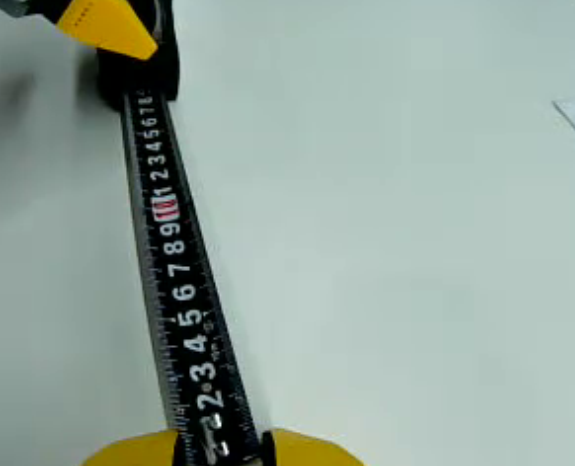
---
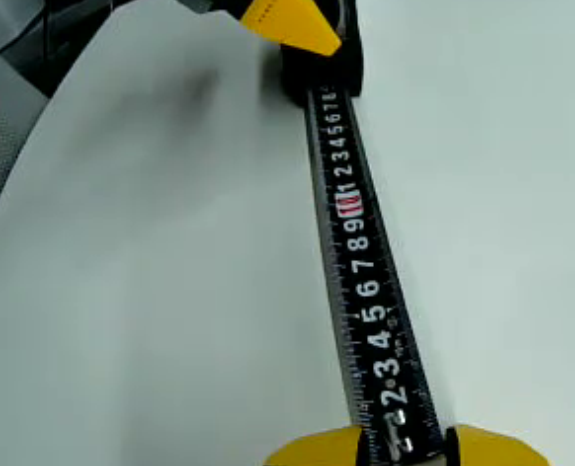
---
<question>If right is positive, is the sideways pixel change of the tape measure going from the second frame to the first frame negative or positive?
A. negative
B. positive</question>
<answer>A</answer>
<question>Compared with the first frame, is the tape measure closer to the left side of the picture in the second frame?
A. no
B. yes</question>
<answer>A</answer>
